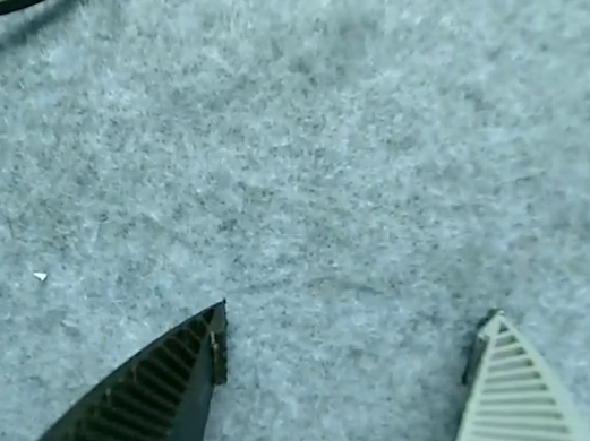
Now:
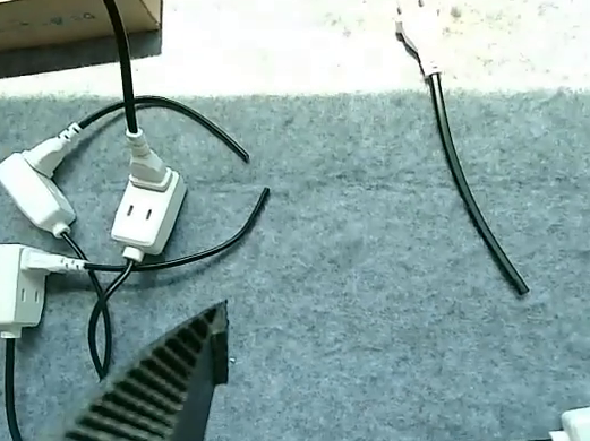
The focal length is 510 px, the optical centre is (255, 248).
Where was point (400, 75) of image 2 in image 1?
out of view
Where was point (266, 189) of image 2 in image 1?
out of view
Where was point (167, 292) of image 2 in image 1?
out of view
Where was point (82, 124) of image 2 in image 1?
out of view
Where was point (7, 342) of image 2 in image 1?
out of view
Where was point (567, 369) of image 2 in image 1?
out of view
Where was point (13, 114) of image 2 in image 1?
out of view
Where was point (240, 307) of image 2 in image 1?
[66, 155]
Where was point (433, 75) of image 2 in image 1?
out of view
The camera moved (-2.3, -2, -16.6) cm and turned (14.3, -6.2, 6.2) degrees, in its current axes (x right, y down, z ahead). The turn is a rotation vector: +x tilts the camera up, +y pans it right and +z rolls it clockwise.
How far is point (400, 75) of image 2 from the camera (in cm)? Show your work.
In image 1: out of view, so can't triangulate
Depth by eye ≈ 29.4 cm
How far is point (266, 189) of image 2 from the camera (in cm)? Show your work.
In image 1: out of view, so can't triangulate
Depth by eye ≈ 30.0 cm
